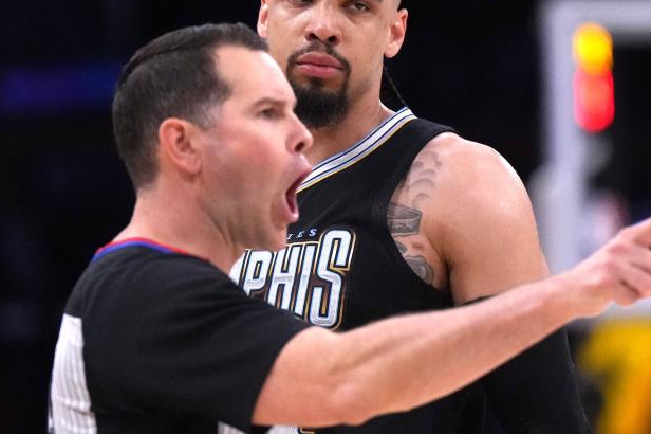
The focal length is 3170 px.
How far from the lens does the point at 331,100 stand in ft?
23.0

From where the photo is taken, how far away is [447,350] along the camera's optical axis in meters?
5.07

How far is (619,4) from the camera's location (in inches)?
732

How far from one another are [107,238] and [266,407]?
21305mm

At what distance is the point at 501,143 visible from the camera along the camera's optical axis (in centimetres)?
2942

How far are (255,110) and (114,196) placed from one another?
22151mm

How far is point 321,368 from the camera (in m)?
5.10

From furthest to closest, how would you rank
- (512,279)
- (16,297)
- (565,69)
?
(16,297) → (565,69) → (512,279)

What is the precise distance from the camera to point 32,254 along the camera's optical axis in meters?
26.8

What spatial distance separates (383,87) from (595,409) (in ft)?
50.5

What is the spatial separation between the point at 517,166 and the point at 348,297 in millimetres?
22163

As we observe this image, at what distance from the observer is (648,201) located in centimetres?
2879

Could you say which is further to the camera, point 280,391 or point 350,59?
point 350,59

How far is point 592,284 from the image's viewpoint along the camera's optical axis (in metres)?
4.91

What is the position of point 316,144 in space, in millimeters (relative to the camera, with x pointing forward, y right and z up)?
(7194, -20, 164)

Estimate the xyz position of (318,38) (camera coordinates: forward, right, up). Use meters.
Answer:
(6.95, -0.02, 0.39)

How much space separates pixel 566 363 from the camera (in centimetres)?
679

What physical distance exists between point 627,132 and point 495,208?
948 inches

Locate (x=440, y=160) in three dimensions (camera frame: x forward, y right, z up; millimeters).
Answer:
(6789, 246, 121)

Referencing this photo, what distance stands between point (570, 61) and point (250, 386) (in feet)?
43.7

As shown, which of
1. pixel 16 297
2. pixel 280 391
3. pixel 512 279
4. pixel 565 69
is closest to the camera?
pixel 280 391

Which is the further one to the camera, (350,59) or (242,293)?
(350,59)
